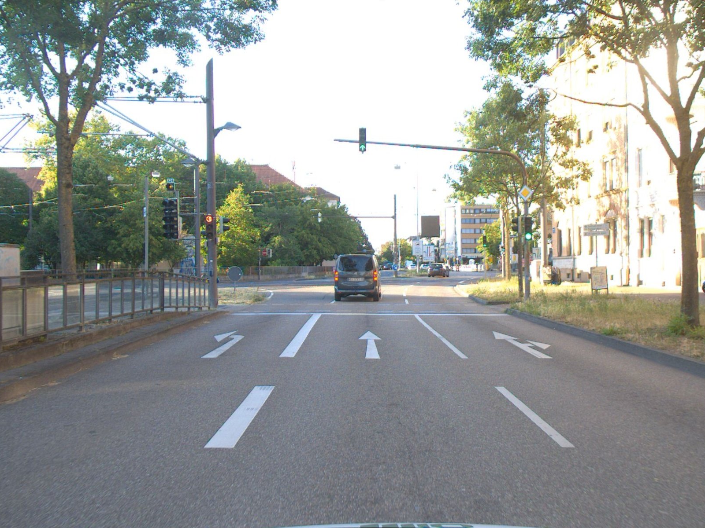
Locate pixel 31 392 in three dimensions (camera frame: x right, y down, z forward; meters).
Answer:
(-3.88, 1.49, 8.77)

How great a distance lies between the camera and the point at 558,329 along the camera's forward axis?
57.0ft

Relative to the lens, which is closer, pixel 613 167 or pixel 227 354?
pixel 227 354

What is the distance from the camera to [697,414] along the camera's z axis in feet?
24.0

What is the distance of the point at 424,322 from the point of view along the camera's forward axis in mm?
19362

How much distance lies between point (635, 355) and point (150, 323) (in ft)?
32.6

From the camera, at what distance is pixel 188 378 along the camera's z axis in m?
9.85

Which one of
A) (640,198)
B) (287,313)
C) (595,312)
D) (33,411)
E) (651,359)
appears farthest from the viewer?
(640,198)

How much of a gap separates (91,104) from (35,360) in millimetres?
6247

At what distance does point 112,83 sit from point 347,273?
1330 cm

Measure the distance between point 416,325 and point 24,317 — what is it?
33.6 ft

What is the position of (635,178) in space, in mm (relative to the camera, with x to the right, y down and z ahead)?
(15316, -4419, 37967)

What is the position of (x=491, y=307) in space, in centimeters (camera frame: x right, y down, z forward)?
(518, 154, 2642)

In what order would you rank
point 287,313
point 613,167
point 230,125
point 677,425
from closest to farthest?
point 677,425
point 287,313
point 230,125
point 613,167

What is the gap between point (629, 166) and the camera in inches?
1524

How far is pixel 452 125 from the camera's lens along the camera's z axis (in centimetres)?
4299

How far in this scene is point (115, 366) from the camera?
11.1m

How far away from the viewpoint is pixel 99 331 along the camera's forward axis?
42.3 feet

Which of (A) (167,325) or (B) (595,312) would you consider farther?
(B) (595,312)

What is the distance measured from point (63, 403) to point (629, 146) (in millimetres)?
36458

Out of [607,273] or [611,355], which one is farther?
[607,273]

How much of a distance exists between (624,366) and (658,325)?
4.51m

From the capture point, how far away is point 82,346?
463 inches
